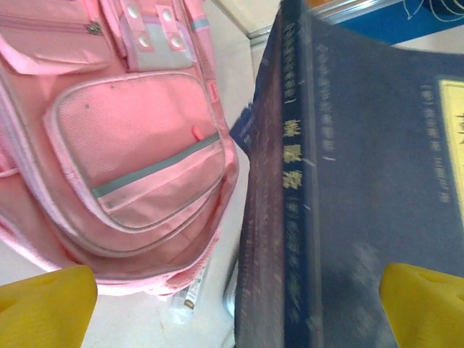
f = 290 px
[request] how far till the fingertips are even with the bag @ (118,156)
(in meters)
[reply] Close to 0.174 m.
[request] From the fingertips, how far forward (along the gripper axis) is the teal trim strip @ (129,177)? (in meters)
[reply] 0.167 m.
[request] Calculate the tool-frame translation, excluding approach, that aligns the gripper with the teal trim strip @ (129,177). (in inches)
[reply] It's 3.9 in to the left and 1.8 in down in the gripper's frame.
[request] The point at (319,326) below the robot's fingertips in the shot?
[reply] Yes.
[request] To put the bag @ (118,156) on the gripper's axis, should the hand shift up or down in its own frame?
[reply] In the tool frame, the vertical direction toward the bag @ (118,156) is down.
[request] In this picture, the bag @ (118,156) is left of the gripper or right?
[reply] Left, judging by the image.
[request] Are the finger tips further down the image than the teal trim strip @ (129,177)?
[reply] Yes.
